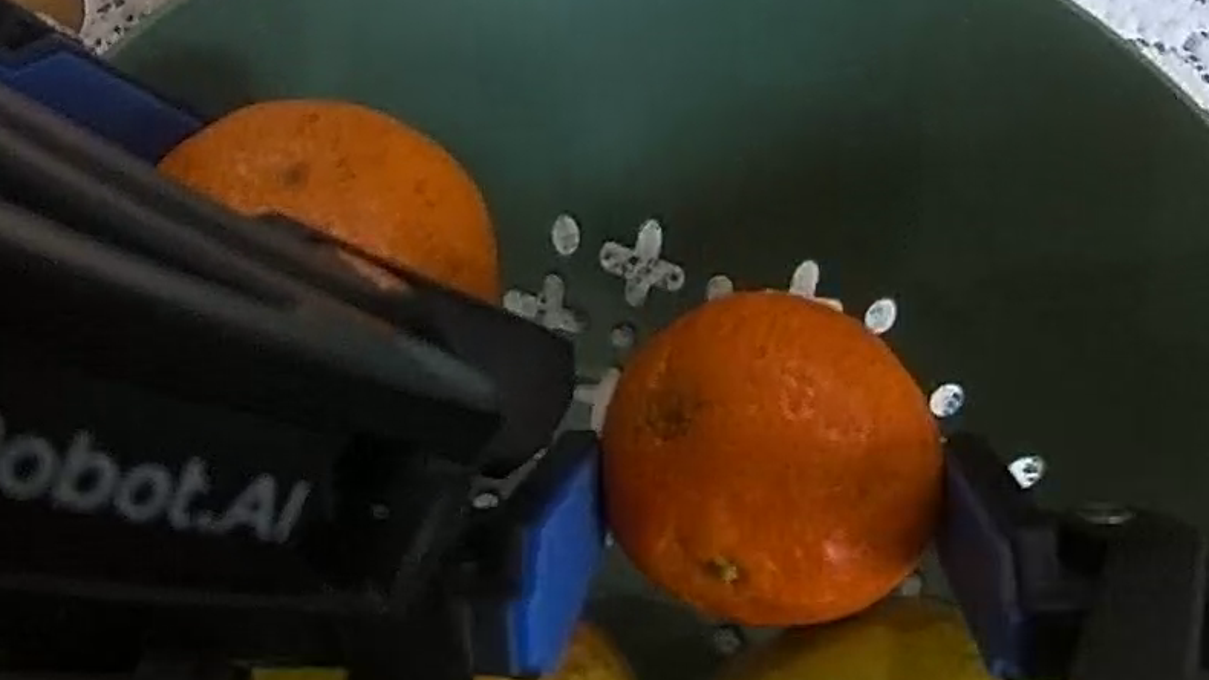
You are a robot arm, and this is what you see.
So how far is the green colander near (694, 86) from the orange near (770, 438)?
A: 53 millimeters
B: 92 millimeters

B

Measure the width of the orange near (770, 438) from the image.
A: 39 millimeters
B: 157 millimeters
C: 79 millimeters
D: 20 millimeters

A

